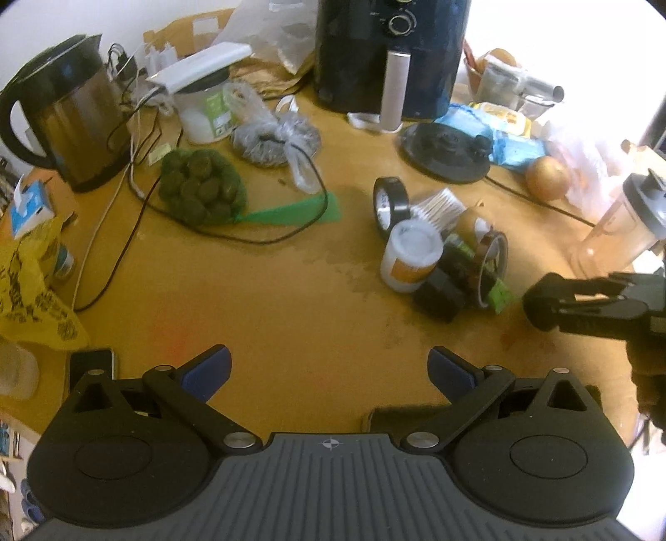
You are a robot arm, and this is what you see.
Turned upside down by a half turn, would the image show the phone in its left half?
A) yes
B) no
B)
If the column index for the phone were accidentally copied from the black tape roll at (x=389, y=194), would it be too large or too small, with columns numbered left to right?
A) too large
B) too small
A)
